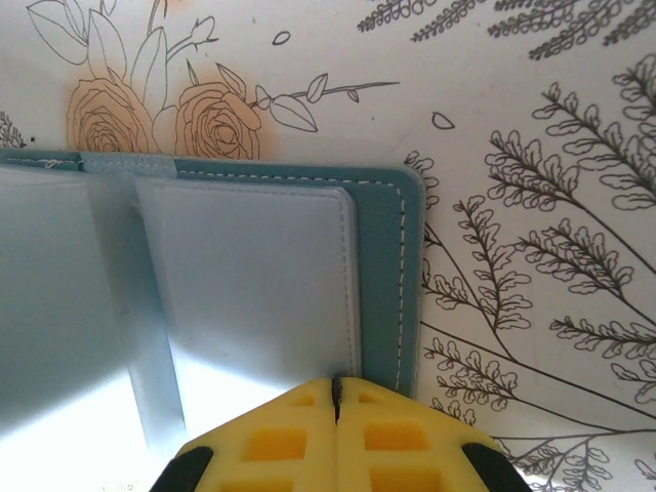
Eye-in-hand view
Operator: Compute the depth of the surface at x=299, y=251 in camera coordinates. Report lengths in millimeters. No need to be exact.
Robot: 85
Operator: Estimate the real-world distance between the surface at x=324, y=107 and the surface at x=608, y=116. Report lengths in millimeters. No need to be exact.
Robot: 47
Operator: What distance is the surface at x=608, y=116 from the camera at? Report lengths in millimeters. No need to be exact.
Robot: 58
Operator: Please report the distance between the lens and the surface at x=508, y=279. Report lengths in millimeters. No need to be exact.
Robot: 72
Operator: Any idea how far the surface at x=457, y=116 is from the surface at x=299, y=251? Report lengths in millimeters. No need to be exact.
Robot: 41
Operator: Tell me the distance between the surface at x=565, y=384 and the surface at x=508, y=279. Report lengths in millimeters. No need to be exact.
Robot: 23
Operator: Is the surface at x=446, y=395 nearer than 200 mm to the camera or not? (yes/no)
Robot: yes
